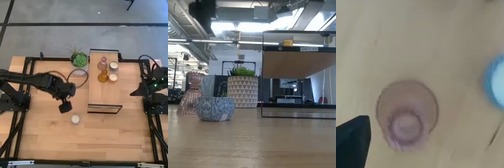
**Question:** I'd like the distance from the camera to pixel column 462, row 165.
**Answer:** 12.7 inches

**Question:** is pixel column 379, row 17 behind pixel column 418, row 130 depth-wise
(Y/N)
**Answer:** Y

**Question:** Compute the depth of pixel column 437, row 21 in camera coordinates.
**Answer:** 12.3 inches

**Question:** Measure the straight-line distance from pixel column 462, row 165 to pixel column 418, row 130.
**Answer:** 4.8 inches

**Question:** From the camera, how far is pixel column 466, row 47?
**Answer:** 12.4 inches

